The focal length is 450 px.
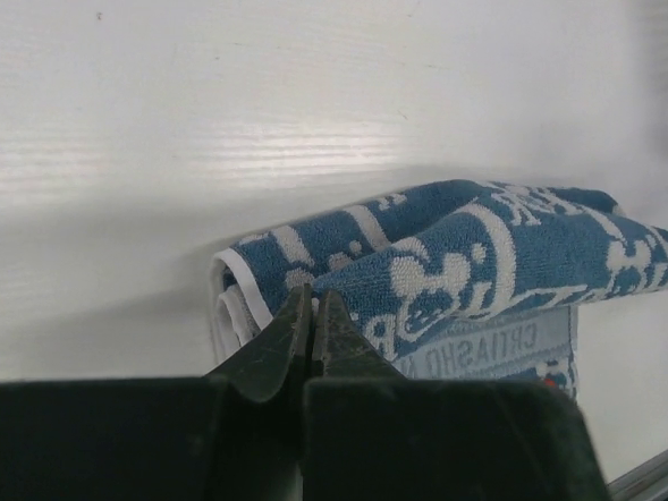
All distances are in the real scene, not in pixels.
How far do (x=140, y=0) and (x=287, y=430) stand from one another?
0.181 metres

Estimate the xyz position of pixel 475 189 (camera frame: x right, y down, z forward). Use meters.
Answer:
(0.070, -0.030, 0.218)

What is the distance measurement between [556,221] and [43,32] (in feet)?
0.706

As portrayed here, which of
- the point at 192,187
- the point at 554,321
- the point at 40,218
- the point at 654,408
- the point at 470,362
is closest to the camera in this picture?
the point at 40,218

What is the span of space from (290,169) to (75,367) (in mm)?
121

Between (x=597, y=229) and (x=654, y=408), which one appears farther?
(x=654, y=408)

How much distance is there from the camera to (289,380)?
0.075m

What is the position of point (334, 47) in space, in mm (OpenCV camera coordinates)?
(0, -98, 212)

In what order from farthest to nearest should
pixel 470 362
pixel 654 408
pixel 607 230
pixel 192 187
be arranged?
pixel 654 408 > pixel 470 362 > pixel 607 230 > pixel 192 187

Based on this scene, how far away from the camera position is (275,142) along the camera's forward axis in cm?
20.2

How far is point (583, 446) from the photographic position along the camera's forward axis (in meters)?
0.031

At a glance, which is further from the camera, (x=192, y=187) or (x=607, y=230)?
(x=607, y=230)

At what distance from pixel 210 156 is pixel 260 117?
0.029m

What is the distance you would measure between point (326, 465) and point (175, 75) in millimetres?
184

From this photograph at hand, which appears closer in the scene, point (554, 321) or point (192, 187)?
point (192, 187)

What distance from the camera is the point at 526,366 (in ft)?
0.928

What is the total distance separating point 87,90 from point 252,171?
0.070 meters

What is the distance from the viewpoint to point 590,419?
0.341 m

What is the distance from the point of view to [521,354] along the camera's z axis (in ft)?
0.918

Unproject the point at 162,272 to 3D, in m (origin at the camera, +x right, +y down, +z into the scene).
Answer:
(-0.071, 0.009, 0.184)

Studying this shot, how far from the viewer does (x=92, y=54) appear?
0.165 meters

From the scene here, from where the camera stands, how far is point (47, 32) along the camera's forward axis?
158 millimetres

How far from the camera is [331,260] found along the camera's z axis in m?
0.189
